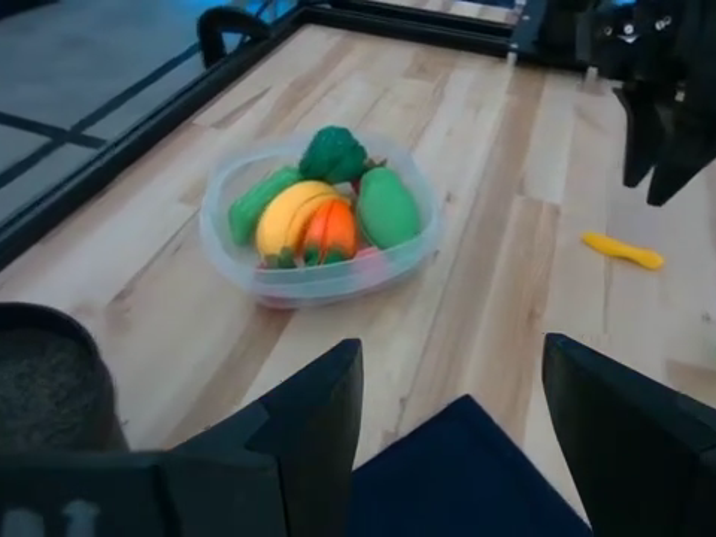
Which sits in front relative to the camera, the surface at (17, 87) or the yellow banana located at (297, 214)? The yellow banana located at (297, 214).
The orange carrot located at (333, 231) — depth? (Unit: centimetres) Approx. 36 centimetres.
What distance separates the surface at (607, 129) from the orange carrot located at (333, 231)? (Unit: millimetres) Approx. 374 millimetres.
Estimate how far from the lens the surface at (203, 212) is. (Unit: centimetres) Approx. 38 centimetres.
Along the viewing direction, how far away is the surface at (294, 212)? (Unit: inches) Approx. 15 inches.
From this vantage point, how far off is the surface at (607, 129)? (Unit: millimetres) Approx. 529 millimetres.
